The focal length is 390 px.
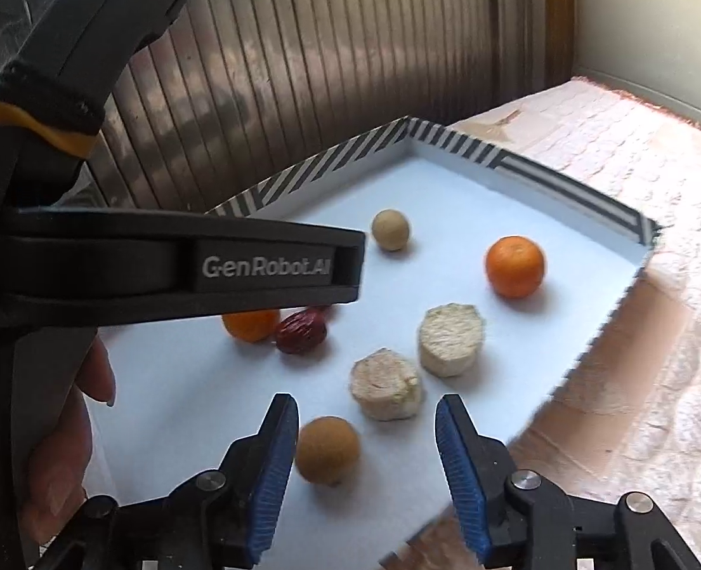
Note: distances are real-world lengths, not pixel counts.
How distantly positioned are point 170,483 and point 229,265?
14.1 centimetres

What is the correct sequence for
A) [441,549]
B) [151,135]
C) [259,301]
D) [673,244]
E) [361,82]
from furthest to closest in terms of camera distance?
[361,82] > [151,135] > [673,244] > [441,549] > [259,301]

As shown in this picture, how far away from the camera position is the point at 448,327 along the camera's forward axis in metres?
0.172

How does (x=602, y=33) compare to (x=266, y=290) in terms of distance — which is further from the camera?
(x=602, y=33)

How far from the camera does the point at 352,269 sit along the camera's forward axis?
0.322 ft

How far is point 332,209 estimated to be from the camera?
0.935 feet

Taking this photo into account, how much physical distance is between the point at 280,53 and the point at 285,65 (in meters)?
0.016

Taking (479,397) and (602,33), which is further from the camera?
(602,33)

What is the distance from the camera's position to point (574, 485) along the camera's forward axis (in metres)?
0.127

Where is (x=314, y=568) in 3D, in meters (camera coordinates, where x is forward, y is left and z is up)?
(0.121, 0.014, -0.108)

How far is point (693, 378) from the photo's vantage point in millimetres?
144

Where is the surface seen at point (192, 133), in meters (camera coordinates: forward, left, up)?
(0.332, 0.150, 0.145)

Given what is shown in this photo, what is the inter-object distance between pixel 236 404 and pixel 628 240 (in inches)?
9.78

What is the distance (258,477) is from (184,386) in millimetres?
134

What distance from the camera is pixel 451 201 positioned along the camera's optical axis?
0.274 meters

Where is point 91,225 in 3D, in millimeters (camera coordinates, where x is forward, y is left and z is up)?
(49, 39, 9)

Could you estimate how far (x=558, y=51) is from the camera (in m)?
0.589

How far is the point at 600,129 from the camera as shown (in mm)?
357

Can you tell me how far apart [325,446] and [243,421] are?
5.6cm

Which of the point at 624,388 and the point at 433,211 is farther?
the point at 433,211

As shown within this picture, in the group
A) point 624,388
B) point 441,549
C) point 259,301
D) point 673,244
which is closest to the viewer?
point 259,301

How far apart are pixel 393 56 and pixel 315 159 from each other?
10.50 inches

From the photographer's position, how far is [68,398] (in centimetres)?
8.4
